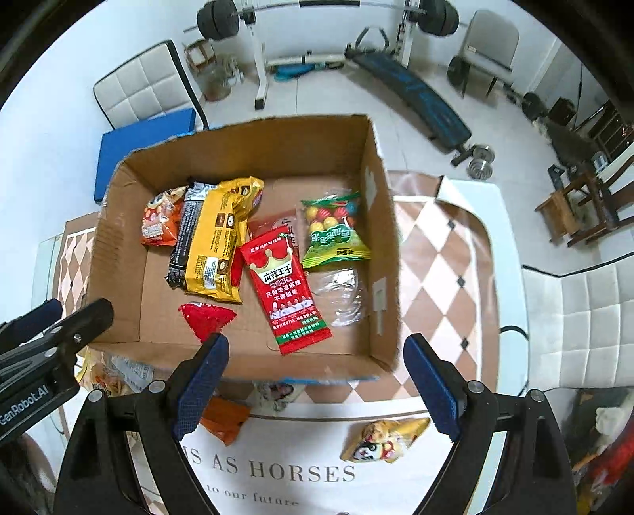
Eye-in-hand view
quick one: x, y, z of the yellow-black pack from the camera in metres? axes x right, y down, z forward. [-0.124, -0.030, 0.275]
